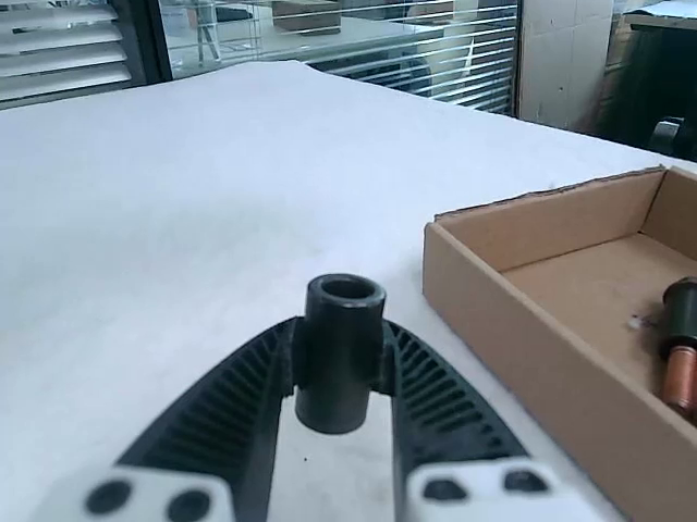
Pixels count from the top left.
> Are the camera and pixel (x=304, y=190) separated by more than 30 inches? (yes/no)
no
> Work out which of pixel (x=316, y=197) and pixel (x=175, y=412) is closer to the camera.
pixel (x=175, y=412)
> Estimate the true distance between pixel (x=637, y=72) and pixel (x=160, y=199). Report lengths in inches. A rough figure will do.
58
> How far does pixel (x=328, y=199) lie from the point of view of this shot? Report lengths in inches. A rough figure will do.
13
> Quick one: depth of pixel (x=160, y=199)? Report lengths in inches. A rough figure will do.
13
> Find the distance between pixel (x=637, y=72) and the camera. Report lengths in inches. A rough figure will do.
54
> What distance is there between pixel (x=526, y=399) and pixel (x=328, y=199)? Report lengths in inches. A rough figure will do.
8
